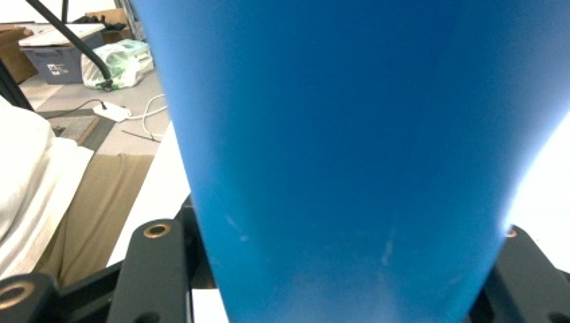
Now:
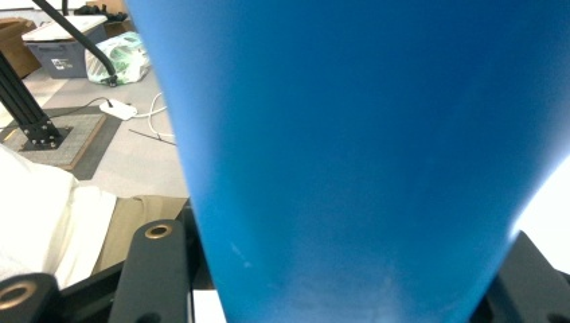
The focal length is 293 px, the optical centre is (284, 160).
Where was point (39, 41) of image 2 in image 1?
[36, 46]
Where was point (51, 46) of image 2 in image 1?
[48, 51]
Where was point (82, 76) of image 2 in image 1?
[78, 81]
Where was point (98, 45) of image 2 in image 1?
[95, 50]
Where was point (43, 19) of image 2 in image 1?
[42, 29]
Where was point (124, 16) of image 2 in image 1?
[122, 26]
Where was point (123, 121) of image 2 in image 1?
[116, 123]
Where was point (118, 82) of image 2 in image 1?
[114, 87]
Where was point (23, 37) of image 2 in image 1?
[20, 42]
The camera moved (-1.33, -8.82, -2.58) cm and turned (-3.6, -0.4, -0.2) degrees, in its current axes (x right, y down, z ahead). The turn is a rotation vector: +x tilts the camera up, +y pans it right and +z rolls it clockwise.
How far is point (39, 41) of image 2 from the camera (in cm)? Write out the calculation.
In image 1: (36, 46)
Lens distortion: small
Without the rotation = (36, 46) rotated by (3.6, 0.4, 0.2) degrees = (33, 24)
Parallax in y = 24 − 41 = -17 px
Pixels from centre = 24 − 160 = -136 px
Depth = (focal length × move down − pixels from centre × move ahead) / parallax = (293 × (-8.82) − (-136) × (-2.58)) / (-17) = (-2584.26 − 350.88) / (-17) = -2935.14 / (-17) = 172.7 cm
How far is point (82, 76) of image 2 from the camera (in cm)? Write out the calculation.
In image 1: (78, 81)
Lens distortion: small
Without the rotation = (78, 81) rotated by (3.6, 0.4, 0.2) degrees = (77, 61)
Parallax in y = 61 − 76 = -15 px
Pixels from centre = 61 − 160 = -99 px
Depth = (focal length × move down − pixels from centre × move ahead) / parallax = (293 × (-8.82) − (-99) × (-2.58)) / (-15) = (-2584.26 − 255.42) / (-15) = -2839.68 / (-15) = 189.3 cm
